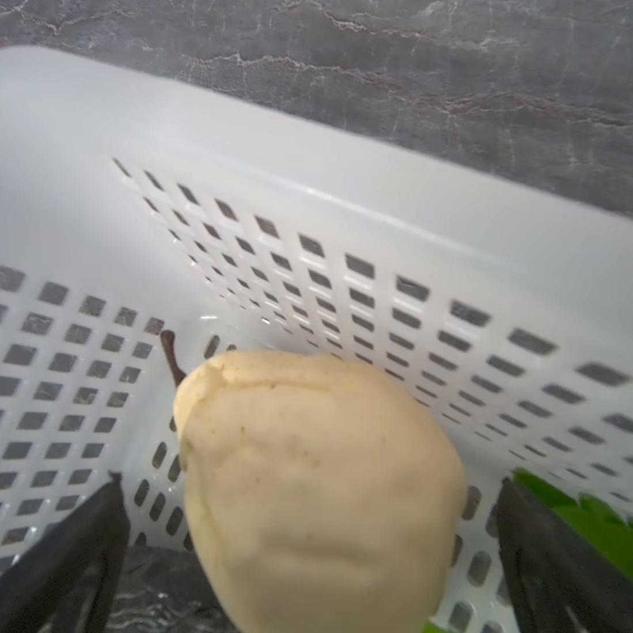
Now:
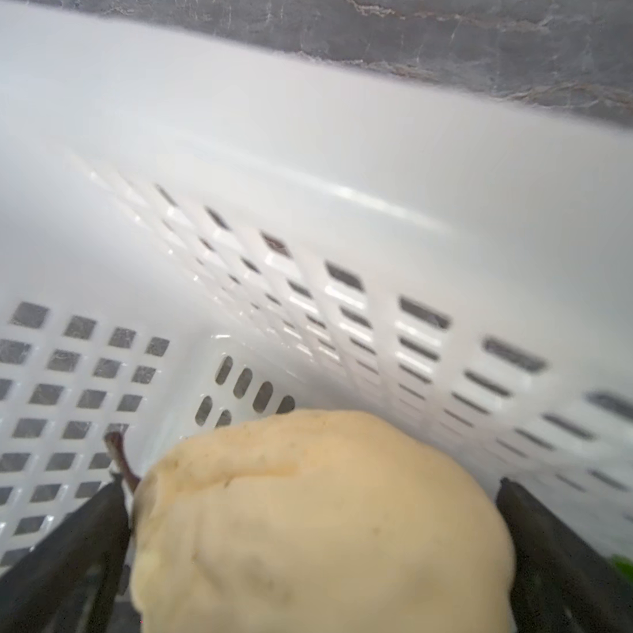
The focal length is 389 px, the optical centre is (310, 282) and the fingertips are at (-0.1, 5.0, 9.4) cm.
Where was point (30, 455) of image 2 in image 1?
[47, 415]
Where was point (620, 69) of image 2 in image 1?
[539, 83]
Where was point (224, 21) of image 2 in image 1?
[218, 27]
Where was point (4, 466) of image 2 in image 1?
[26, 423]
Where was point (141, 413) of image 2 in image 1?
[139, 385]
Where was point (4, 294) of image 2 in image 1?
[35, 274]
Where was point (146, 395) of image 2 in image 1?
[143, 368]
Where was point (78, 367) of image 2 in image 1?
[89, 341]
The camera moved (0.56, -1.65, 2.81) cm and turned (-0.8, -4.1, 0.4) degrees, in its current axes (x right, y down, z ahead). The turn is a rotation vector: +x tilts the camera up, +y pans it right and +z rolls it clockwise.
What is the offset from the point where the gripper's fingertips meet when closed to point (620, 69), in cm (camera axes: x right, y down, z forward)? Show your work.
Match in image 1: (539, 83)
Lens distortion: small
Without the rotation = (539, 83) rotated by (0.8, 4.1, -0.4) degrees = (579, 65)
Shift in x = 579 − 620 = -41 px
Pixels from centre = 579 − 310 = 269 px
Depth = (focal length × move right − pixels from centre × move ahead) / shift = (389 × 0.56 − 269 × 2.81) / (-41) = (217.84 − 755.89) / (-41) = -538.05 / (-41) = 13.1 cm
Right of the camera ≈ 10.5 cm
Down from the camera ≈ -6.7 cm
Offset = (right, down, depth) − fingertips = (10.5, -6.7, 13.1) − (-0.1, 5.0, 9.4) = (10.6, -11.7, 3.7) cm
Would the fingertips close on that exact spot? no
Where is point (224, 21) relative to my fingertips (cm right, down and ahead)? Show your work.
Match in image 1: (218, 27)
Lens distortion: small
Without the rotation = (218, 27) rotated by (0.8, 4.1, -0.4) degrees = (244, 23)
Shift in x = 244 − 224 = 20 px
Pixels from centre = 244 − 310 = -66 px
Depth = (focal length × move right − pixels from centre × move ahead) / shift = (389 × 0.56 − (-66) × 2.81) / 20 = (217.84 − (-185.46)) / 20 = 403.3 / 20 = 20.2 cm
Right of the camera ≈ -4.5 cm
Down from the camera ≈ -12.8 cm
Offset = (right, down, depth) − fingertips = (-4.5, -12.8, 20.2) − (-0.1, 5.0, 9.4) = (-4.4, -17.8, 10.8) cm
Would the fingertips close on that exact spot? no
